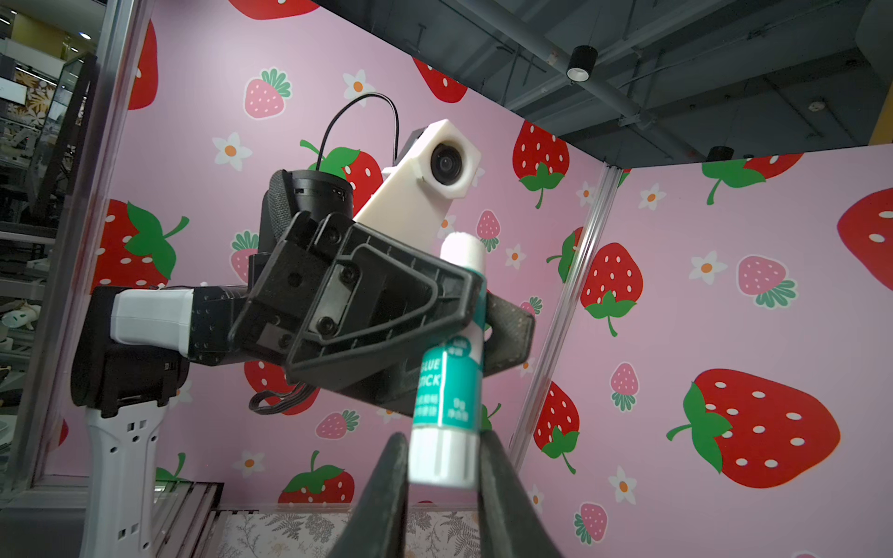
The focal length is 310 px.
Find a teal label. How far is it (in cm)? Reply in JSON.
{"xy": [448, 398], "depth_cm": 8.7}
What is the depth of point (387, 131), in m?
0.634
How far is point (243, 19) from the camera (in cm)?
53.0
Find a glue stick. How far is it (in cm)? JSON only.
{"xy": [444, 440], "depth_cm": 8.1}
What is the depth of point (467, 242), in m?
0.124
